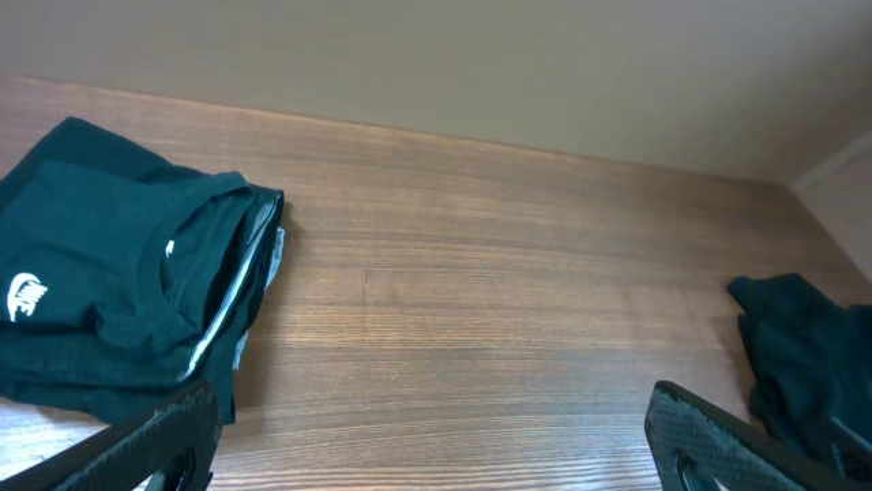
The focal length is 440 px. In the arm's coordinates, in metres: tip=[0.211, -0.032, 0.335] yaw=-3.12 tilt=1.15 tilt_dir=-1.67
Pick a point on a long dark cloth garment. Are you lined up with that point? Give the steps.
Long dark cloth garment: at (138, 236)
Where the gripper would land if lowered vertically: below the picture
Gap right in the picture ≈ -0.200 m
Gap up in the picture ≈ 0.214 m
Picture right, in the arm's axes = (cos(yaw), sin(yaw)) = (cos(-3.12), sin(-3.12)) = (-1.000, -0.022)
Picture up, in the arm's axes = (-sin(yaw), cos(yaw)) = (0.022, -1.000)
Move = gap right × picture right + gap up × picture up = -0.200 × (-1.000, -0.022) + 0.214 × (0.022, -1.000) = (0.205, -0.210) m
Target = tip + move = (0.211, -0.032) + (0.205, -0.210) = (0.416, -0.242) m
Distance to move = √(0.205² + (-0.210)²) = 0.293 m
Lined up (within 0.02 m)? 0.293 ≥ 0.02, so no
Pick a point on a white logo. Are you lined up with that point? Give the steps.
White logo: at (29, 291)
Where the gripper would land if lowered vertically: below the picture
Gap right in the picture ≈ -0.252 m
Gap up in the picture ≈ 0.149 m
Picture right, in the arm's axes = (cos(yaw), sin(yaw)) = (cos(-3.12), sin(-3.12)) = (-1.000, -0.022)
Picture up, in the arm's axes = (-sin(yaw), cos(yaw)) = (0.022, -1.000)
Move = gap right × picture right + gap up × picture up = -0.252 × (-1.000, -0.022) + 0.149 × (0.022, -1.000) = (0.255, -0.143) m
Target = tip + move = (0.211, -0.032) + (0.255, -0.143) = (0.466, -0.175) m
Distance to move = √(0.255² + (-0.143)²) = 0.292 m
Lined up (within 0.02 m)? 0.292 ≥ 0.02, so no
